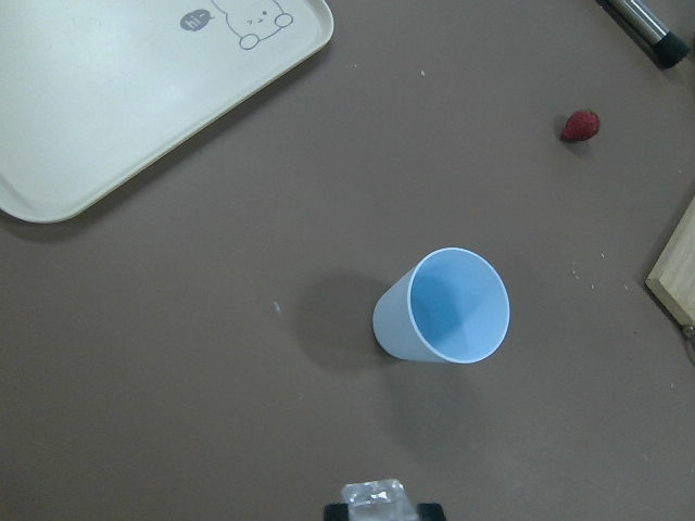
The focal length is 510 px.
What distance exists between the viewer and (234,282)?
1.199 feet

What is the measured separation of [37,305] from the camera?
0.318m

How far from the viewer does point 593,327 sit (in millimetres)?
470

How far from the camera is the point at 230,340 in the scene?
354mm

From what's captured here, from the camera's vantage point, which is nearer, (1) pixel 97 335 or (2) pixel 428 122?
(1) pixel 97 335

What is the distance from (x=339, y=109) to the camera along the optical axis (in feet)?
1.432

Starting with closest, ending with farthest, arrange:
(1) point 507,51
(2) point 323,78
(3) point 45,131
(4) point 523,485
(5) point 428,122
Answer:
(3) point 45,131
(4) point 523,485
(2) point 323,78
(5) point 428,122
(1) point 507,51

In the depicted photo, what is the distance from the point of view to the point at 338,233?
15.93 inches

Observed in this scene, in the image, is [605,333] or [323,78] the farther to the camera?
[605,333]

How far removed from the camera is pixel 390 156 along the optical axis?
44.2cm

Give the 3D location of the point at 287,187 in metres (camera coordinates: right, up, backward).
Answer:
(-0.048, 0.060, -0.400)

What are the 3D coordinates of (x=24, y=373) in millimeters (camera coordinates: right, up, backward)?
(-197, -67, -306)

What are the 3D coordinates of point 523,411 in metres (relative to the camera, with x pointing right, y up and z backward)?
(0.146, -0.124, -0.420)

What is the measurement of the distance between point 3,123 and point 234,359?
0.729 ft

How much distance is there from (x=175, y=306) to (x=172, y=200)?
0.078 meters

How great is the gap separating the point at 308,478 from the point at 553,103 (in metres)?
0.439

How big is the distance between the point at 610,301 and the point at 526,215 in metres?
0.118

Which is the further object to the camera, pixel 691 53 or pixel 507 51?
pixel 691 53

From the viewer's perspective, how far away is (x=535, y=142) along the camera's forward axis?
0.508m

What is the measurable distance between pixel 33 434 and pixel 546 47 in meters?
0.586

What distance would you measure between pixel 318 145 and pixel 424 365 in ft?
0.651

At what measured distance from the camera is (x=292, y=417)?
1.163 feet

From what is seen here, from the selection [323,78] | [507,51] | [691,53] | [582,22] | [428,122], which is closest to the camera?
[323,78]
